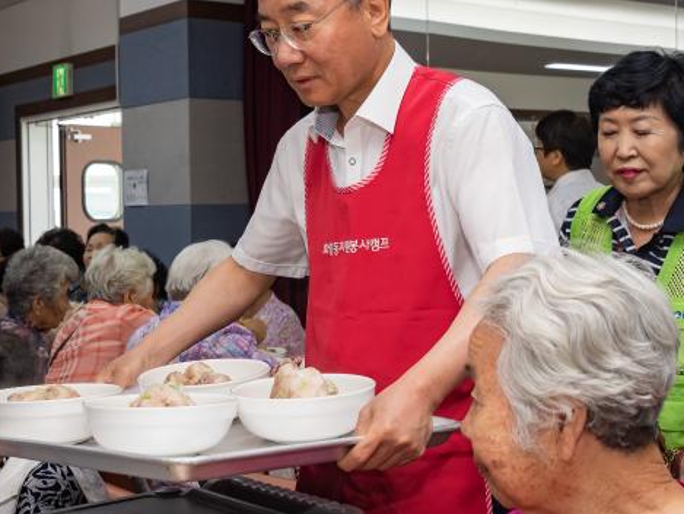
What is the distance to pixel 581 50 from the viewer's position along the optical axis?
14.4 feet

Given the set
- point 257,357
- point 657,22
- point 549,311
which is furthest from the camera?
point 657,22

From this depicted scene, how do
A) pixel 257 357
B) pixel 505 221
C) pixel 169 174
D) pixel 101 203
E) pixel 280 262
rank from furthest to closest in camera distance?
1. pixel 101 203
2. pixel 169 174
3. pixel 257 357
4. pixel 280 262
5. pixel 505 221

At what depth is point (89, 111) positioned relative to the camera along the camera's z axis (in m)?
8.39

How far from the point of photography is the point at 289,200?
185cm

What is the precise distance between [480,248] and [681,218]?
2.85 ft

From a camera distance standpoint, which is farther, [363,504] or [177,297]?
[177,297]

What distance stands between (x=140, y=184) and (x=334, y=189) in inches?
196

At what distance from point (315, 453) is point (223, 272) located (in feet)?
2.57

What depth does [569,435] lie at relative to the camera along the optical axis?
1.10 m

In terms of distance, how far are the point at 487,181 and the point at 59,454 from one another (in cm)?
68

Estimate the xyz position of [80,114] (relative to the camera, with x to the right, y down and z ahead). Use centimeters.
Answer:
(-209, -114, 865)

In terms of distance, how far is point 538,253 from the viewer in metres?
1.49

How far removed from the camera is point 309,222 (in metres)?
1.75

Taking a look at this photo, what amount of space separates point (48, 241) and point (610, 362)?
4.70 meters

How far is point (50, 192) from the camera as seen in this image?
9.31m

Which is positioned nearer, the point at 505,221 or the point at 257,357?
the point at 505,221

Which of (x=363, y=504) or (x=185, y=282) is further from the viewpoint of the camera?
(x=185, y=282)

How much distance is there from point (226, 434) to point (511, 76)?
3.70m

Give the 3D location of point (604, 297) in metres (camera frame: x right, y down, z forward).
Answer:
(0.26, 0.04, 1.09)

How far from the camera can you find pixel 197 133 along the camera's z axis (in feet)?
20.1

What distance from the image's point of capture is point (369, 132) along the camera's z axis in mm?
1648

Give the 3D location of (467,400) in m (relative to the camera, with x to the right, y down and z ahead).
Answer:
(0.18, 0.21, 1.59)
